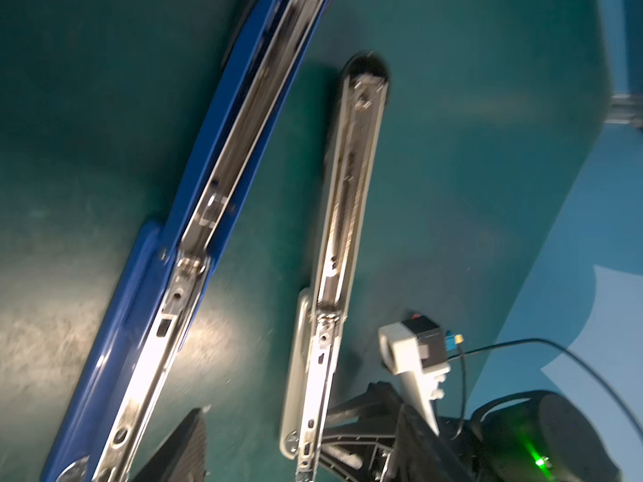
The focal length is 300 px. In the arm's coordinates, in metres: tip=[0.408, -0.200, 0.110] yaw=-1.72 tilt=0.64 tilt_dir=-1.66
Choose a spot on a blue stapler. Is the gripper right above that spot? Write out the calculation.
Blue stapler: at (180, 246)
Where the gripper would land: (210, 294)
Error right in the image ≈ -0.010 m
Error up in the image ≈ 0.026 m
Image right, in the arm's axes = (cos(yaw), sin(yaw)) = (cos(-1.72), sin(-1.72)) = (-0.149, -0.989)
Image up, in the arm's axes = (-sin(yaw), cos(yaw)) = (0.989, -0.149)
Move = error right · image right + error up · image up = -0.010 · (-0.149, -0.989) + 0.026 · (0.989, -0.149) = (0.027, 0.006) m
New position = tip + move = (0.408, -0.200) + (0.027, 0.006) = (0.435, -0.194) m
Distance to move = √(0.027² + 0.006²) = 0.028 m
Lined up (within 0.02 m)? 0.028 ≥ 0.02, so no
